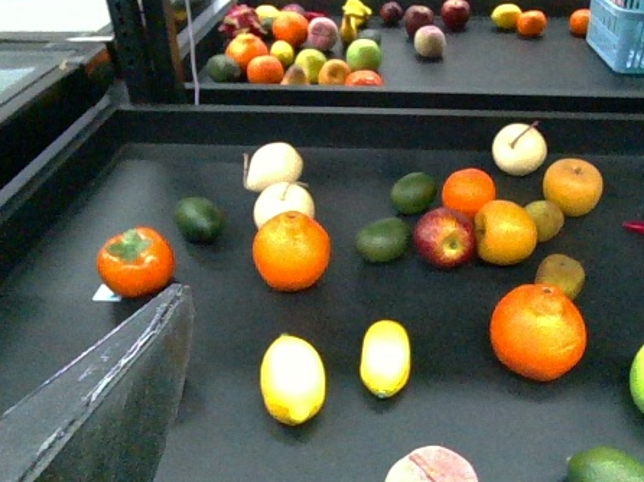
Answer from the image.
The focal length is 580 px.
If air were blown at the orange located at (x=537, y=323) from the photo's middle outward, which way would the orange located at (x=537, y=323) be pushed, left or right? Right.
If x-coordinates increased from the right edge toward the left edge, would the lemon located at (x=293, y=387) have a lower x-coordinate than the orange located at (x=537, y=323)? No.
